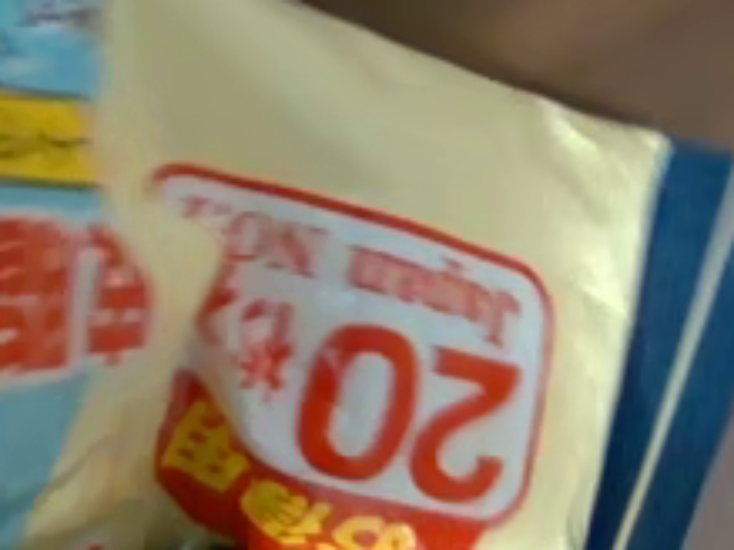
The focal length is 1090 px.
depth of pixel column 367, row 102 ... 94 mm
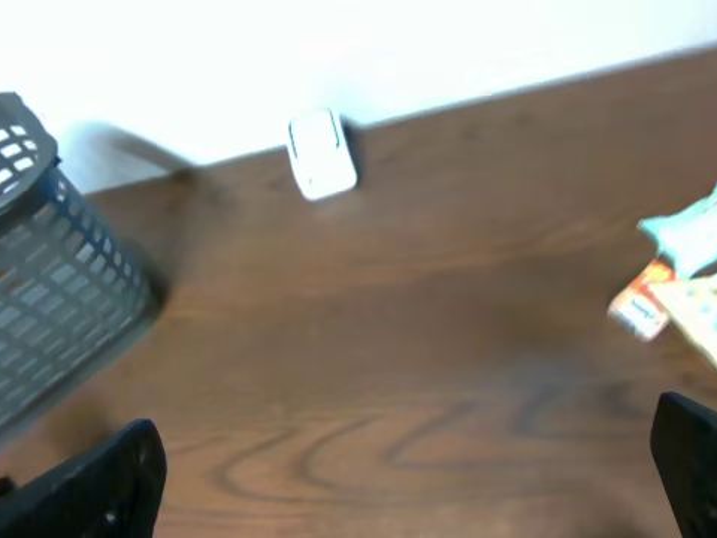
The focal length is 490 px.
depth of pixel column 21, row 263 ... 528 mm
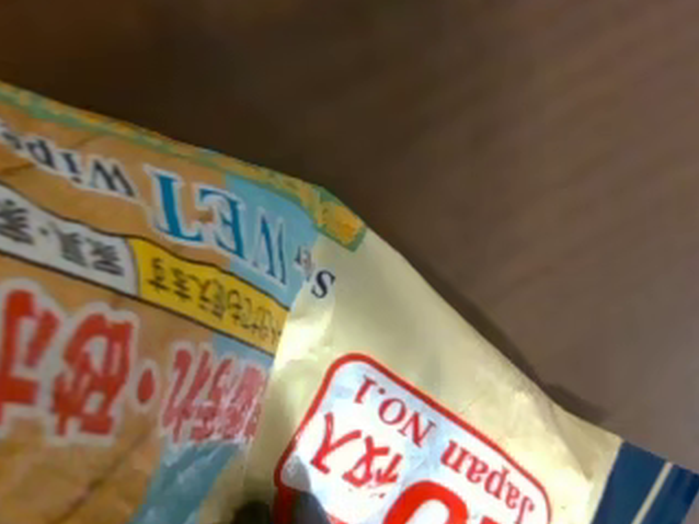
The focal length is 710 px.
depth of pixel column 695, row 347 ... 132 mm
